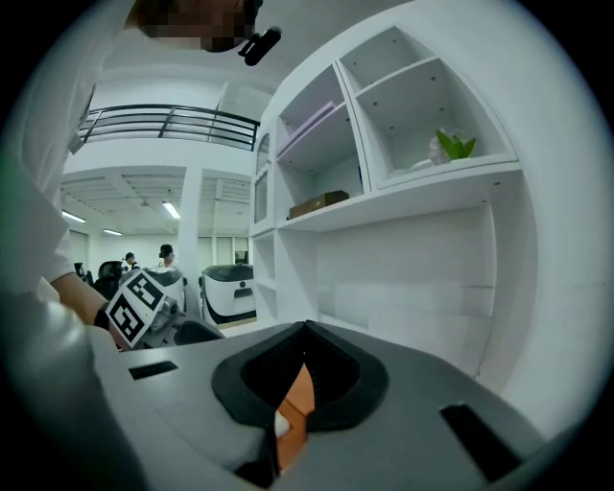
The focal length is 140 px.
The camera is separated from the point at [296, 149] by 538 millimeters.
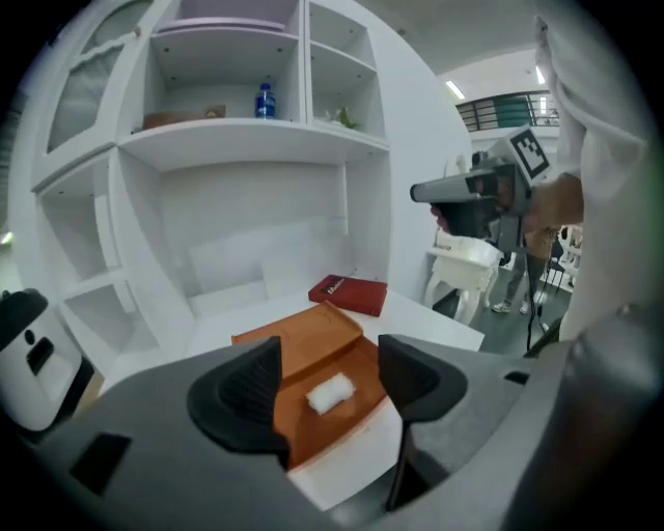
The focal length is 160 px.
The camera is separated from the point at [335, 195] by 668 millimeters.
